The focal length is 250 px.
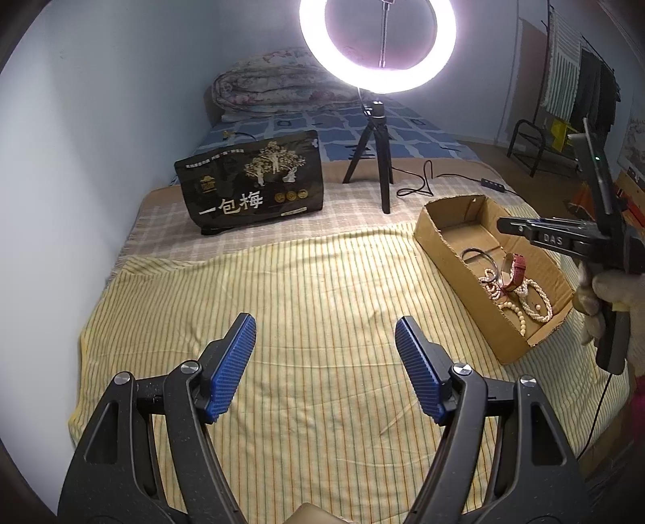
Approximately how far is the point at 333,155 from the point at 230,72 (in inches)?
25.66

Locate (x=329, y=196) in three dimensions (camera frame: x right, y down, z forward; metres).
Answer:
(0.013, -0.114, 0.483)

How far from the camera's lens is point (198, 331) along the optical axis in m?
0.281

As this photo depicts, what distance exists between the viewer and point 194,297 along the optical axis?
31.7cm

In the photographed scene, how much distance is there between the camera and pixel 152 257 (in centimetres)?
37.6

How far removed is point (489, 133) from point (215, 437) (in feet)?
8.119

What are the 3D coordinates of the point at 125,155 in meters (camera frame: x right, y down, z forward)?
(-0.447, -0.223, 0.396)

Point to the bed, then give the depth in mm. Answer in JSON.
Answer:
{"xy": [282, 323], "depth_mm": 296}

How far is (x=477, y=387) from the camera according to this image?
63mm

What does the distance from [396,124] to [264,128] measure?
0.532 metres

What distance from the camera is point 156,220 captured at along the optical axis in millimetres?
451

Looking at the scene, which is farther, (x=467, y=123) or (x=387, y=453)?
(x=467, y=123)

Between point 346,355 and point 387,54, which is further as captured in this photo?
point 387,54

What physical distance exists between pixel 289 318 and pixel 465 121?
209.9 centimetres

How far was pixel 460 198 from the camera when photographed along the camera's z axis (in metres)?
0.372

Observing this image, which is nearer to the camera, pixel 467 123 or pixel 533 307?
pixel 533 307

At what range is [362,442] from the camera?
0.198 m

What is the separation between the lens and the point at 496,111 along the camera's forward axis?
1.470 metres
